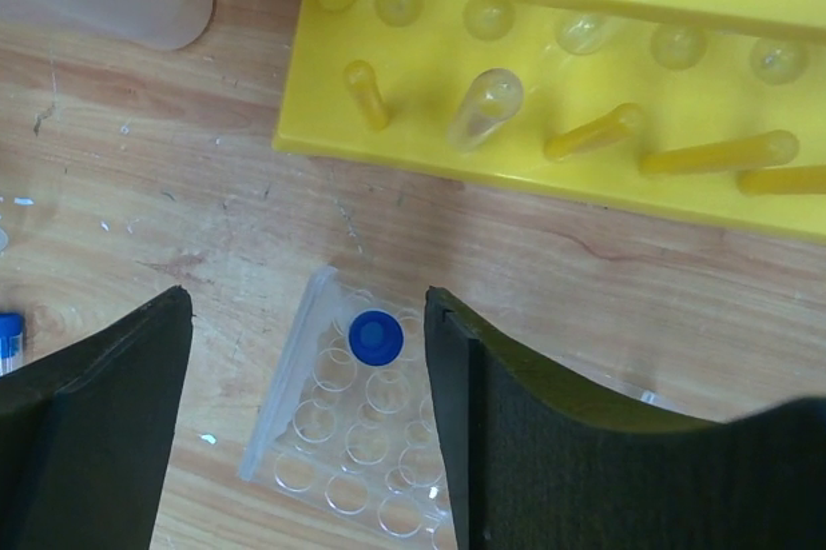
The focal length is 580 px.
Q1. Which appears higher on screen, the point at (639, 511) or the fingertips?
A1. the fingertips

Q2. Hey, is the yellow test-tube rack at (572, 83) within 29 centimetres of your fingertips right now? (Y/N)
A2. Y

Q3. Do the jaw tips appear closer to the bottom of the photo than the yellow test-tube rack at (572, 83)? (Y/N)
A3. Y

